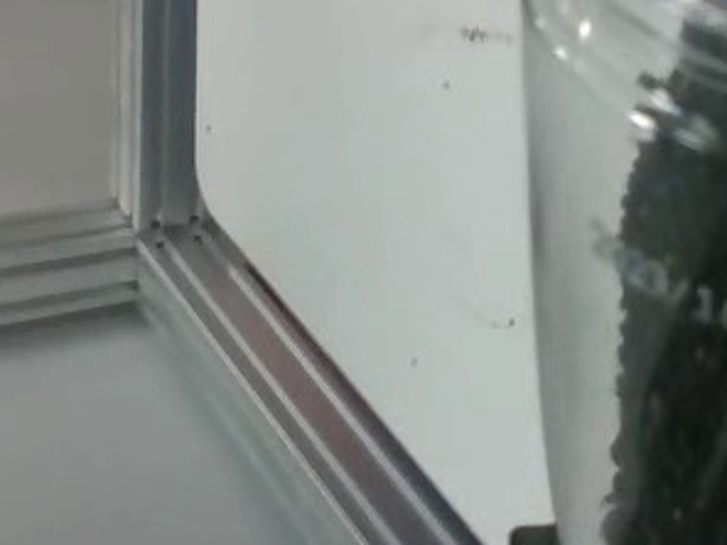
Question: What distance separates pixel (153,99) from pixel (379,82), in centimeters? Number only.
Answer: 45.0

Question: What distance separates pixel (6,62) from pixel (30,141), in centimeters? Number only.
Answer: 16.6

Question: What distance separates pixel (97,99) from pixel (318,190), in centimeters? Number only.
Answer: 77.2

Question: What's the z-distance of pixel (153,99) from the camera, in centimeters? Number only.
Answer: 108.7

